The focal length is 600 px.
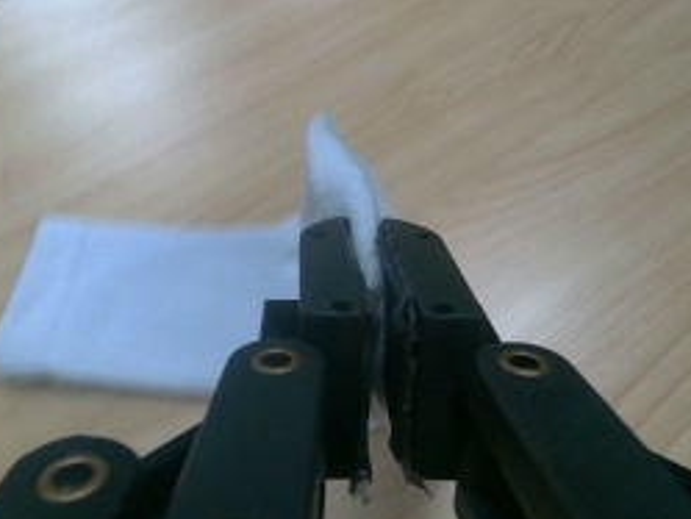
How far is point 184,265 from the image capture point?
23.5cm

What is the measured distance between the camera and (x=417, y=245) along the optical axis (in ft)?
0.368

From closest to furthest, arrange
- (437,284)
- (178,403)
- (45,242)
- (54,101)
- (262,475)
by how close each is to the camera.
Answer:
1. (262,475)
2. (437,284)
3. (178,403)
4. (45,242)
5. (54,101)

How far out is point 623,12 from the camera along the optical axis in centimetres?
34.4

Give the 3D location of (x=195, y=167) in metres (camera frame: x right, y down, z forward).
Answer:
(-0.067, -0.041, 0.270)

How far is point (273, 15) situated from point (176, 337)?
0.660ft

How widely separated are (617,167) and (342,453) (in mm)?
235

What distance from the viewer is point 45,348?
209mm

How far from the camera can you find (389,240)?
11.7 centimetres

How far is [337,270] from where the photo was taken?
10.0 centimetres

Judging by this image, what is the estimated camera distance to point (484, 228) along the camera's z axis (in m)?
0.255

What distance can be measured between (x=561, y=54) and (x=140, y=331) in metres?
0.253

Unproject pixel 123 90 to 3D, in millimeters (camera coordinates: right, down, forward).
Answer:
(-110, -83, 297)

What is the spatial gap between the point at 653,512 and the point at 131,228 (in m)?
0.224

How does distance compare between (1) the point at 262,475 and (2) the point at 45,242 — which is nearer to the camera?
(1) the point at 262,475

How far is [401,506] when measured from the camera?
190mm

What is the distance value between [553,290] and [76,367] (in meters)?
0.181

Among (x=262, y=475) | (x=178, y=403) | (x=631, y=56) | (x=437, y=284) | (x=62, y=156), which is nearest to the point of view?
(x=262, y=475)

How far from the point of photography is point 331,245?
113 mm

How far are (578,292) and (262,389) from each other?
0.194 meters

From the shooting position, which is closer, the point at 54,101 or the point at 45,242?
the point at 45,242

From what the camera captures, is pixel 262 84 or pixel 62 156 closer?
pixel 62 156

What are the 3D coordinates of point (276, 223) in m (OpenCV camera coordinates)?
(-0.029, -0.015, 0.253)
